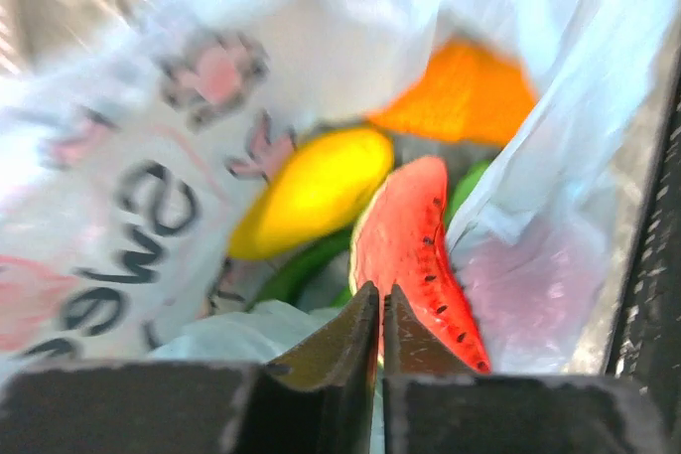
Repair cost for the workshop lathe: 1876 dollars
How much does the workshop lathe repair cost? The workshop lathe repair costs 1876 dollars.
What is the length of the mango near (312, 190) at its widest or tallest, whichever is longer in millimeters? It's 105 millimeters long.
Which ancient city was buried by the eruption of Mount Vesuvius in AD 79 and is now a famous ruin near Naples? The city was Pompeii.
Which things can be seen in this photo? A watermelon slice, a yellow mango-like fruit, an orange item, some green items, a printed plastic bag and dark gripper jaws are in view.
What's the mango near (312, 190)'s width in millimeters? Around 52 millimeters, I'd say.
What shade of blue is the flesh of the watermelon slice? It isn't blue; it's red.
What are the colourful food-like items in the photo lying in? They are lying in an open, pale plastic bag with printed writing and pink designs on it.
